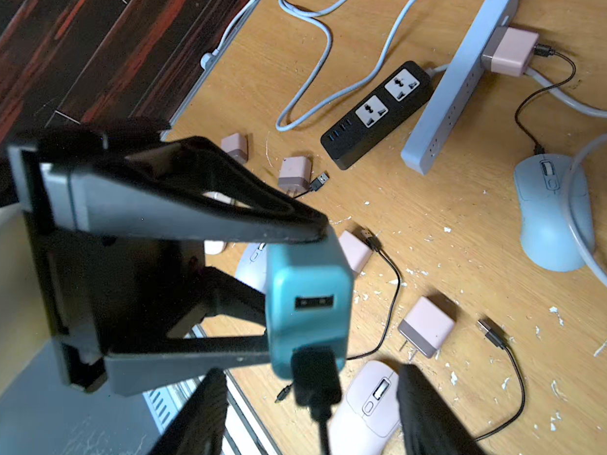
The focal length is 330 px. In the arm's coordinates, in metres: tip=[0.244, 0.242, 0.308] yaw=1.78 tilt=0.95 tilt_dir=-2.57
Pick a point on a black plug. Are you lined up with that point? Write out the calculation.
Black plug: pixel (316, 379)
Where the gripper would land if it went straight down: (321, 386)
Gap right in the picture ≈ -0.003 m
Gap up in the picture ≈ 0.003 m
Picture right, in the arm's axes = (cos(yaw), sin(yaw)) = (cos(1.78), sin(1.78)) = (-0.208, 0.978)
Picture up, in the arm's axes = (-sin(yaw), cos(yaw)) = (-0.978, -0.208)
Move = gap right × picture right + gap up × picture up = -0.003 × (-0.208, 0.978) + 0.003 × (-0.978, -0.208) = (-0.002, -0.004) m
New position = tip + move = (0.244, 0.242) + (-0.002, -0.004) = (0.242, 0.238) m
Distance to move = √((-0.002)² + (-0.004)²) = 0.004 m
Lined up (within 0.02 m)? 0.004 < 0.02, so yes
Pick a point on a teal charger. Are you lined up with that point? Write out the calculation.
Teal charger: pixel (308, 298)
Where the gripper would land if it went straight down: (321, 386)
Gap right in the picture ≈ -0.003 m
Gap up in the picture ≈ 0.023 m
Picture right, in the arm's axes = (cos(yaw), sin(yaw)) = (cos(1.78), sin(1.78)) = (-0.208, 0.978)
Picture up, in the arm's axes = (-sin(yaw), cos(yaw)) = (-0.978, -0.208)
Move = gap right × picture right + gap up × picture up = -0.003 × (-0.208, 0.978) + 0.023 × (-0.978, -0.208) = (-0.022, -0.008) m
New position = tip + move = (0.244, 0.242) + (-0.022, -0.008) = (0.222, 0.234) m
Distance to move = √((-0.022)² + (-0.008)²) = 0.023 m
Lined up (within 0.02 m)? 0.023 ≥ 0.02, so no
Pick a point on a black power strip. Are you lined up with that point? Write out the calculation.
Black power strip: pixel (376, 115)
Where the gripper would land if it went straight down: (321, 386)
Gap right in the picture ≈ -0.032 m, ignoring height (the point only appears right of the landing spot because of the viewpoint)
Gap up in the picture ≈ 0.273 m
Picture right, in the arm's axes = (cos(yaw), sin(yaw)) = (cos(1.78), sin(1.78)) = (-0.208, 0.978)
Picture up, in the arm's axes = (-sin(yaw), cos(yaw)) = (-0.978, -0.208)
Move = gap right × picture right + gap up × picture up = -0.032 × (-0.208, 0.978) + 0.273 × (-0.978, -0.208) = (-0.260, -0.088) m
New position = tip + move = (0.244, 0.242) + (-0.260, -0.088) = (-0.016, 0.154) m
Distance to move = √((-0.260)² + (-0.088)²) = 0.274 m
Lined up (within 0.02 m)? 0.274 ≥ 0.02, so no
